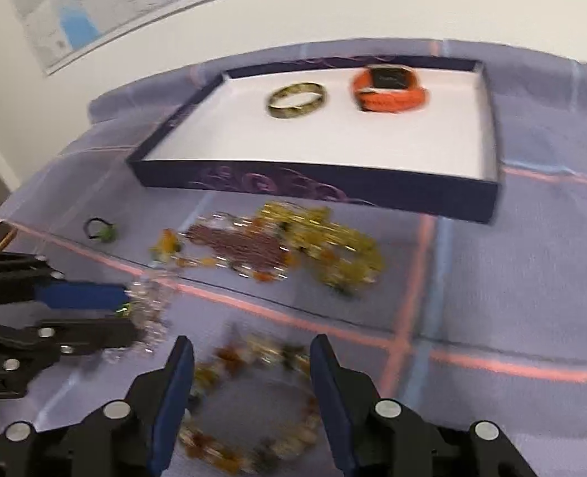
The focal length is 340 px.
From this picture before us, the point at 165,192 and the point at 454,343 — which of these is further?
the point at 165,192

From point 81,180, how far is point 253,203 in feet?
0.85

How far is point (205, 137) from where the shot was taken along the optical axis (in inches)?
12.87

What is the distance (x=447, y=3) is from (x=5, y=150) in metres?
1.52

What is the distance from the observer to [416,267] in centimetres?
16.7

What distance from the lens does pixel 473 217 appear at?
0.580 ft

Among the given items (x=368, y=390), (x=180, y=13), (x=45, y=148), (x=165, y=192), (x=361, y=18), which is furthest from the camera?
(x=45, y=148)

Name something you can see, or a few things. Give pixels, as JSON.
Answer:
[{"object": "amber bead bracelet", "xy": [247, 400]}]

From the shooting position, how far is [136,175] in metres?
0.29

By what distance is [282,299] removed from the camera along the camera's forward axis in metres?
0.17

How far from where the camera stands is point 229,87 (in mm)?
390

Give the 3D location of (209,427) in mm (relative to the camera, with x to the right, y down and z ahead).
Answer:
(-34, 81, 127)

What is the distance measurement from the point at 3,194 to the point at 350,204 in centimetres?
158.0

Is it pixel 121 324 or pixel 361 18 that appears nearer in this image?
pixel 121 324

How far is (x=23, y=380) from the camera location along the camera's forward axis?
0.337ft

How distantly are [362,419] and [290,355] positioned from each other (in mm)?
74

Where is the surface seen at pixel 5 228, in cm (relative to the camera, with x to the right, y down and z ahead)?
(-37.2, -2.0, 32.9)

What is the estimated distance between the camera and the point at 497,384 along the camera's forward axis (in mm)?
113
